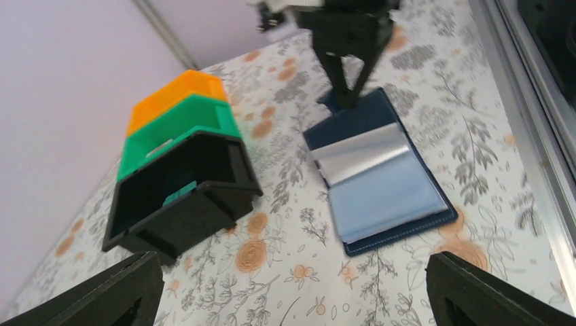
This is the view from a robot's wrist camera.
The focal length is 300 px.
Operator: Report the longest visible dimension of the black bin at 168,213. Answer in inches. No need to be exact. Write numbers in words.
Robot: eight inches
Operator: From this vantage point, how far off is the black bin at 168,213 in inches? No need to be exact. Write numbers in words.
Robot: thirteen inches
